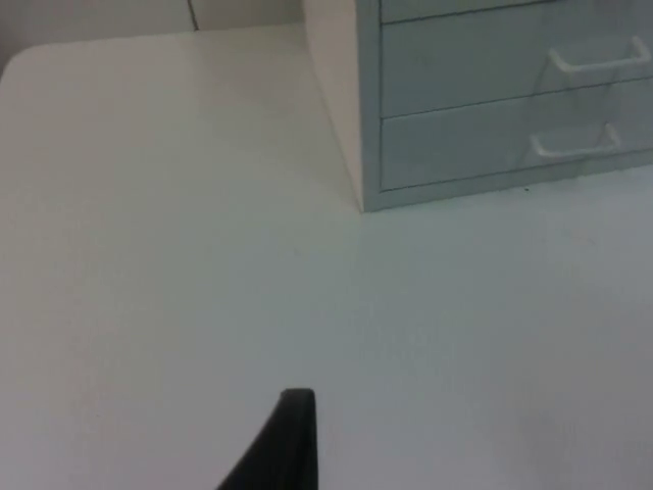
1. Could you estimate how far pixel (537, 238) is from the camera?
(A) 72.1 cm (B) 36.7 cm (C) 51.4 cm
C
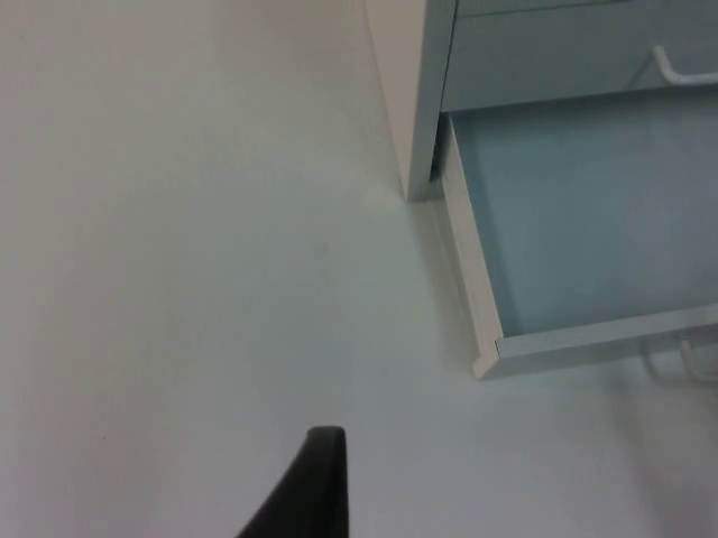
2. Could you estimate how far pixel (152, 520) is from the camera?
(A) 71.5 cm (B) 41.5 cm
B
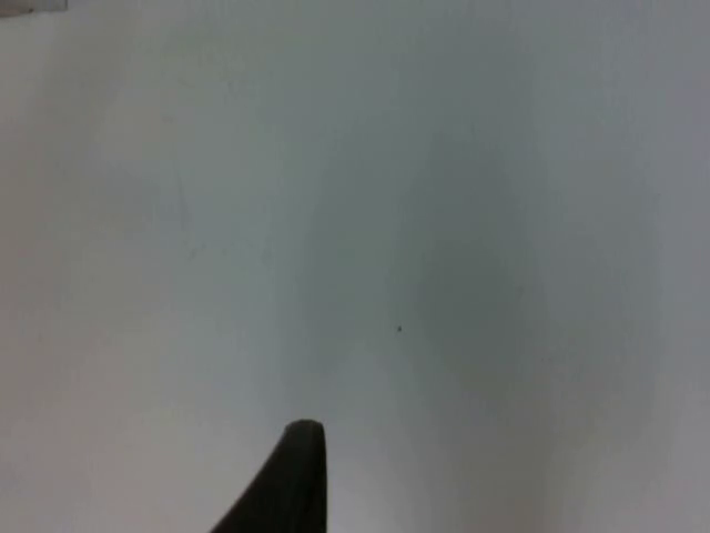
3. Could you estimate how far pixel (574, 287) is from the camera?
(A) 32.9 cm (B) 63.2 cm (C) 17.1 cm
A
